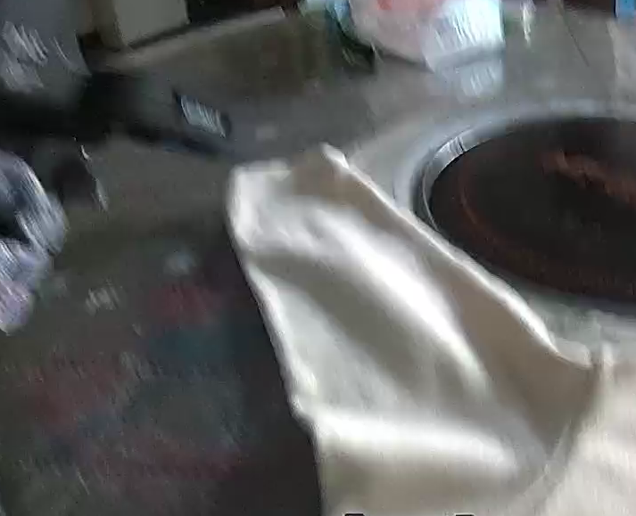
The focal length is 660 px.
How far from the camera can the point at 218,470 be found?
0.217 meters

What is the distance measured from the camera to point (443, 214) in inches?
13.53

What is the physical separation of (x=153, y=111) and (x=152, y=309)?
0.098 metres

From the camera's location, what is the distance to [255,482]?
8.27 inches

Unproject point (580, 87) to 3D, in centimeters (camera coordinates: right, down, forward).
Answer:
(19.8, -13.9, 47.9)

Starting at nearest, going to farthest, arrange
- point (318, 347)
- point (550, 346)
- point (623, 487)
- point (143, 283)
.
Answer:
1. point (623, 487)
2. point (550, 346)
3. point (318, 347)
4. point (143, 283)

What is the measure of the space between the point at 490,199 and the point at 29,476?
264mm

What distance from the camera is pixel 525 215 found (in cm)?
33.2

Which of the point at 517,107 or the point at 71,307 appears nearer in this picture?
the point at 71,307

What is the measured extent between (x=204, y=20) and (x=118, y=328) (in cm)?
443.4

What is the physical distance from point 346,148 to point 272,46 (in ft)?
1.044

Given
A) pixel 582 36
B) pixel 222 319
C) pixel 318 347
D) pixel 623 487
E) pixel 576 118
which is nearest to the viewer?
pixel 623 487

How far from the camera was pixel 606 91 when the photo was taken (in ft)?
1.544

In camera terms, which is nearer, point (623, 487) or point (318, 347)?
point (623, 487)

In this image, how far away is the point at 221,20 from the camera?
412.1 centimetres

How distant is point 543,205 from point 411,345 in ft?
0.461

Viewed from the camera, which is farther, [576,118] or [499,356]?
[576,118]

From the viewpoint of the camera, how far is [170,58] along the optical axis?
2.427 feet

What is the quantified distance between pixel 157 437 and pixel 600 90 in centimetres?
41.5

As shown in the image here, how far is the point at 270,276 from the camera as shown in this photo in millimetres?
305

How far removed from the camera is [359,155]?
1.361ft

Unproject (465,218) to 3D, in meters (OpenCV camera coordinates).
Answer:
(0.075, -0.021, 0.336)

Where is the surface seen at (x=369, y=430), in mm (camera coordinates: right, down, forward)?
(16, 55, 205)
